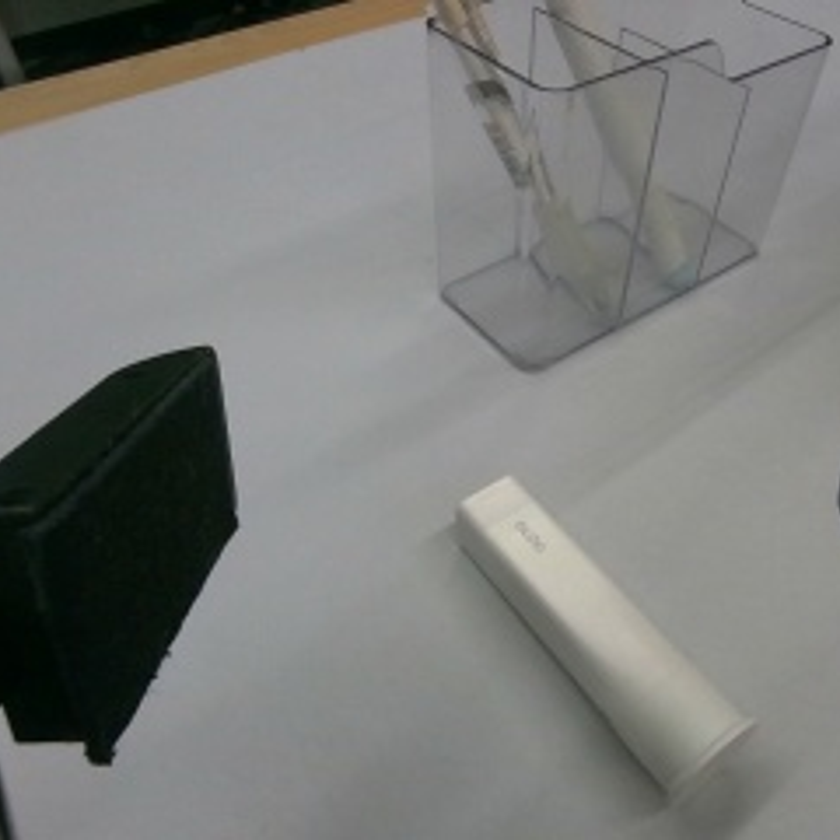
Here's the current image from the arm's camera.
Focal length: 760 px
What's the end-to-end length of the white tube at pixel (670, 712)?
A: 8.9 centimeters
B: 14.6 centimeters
A

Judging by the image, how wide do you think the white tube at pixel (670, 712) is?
2.1 centimeters

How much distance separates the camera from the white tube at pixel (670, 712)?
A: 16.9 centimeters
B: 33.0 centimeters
A

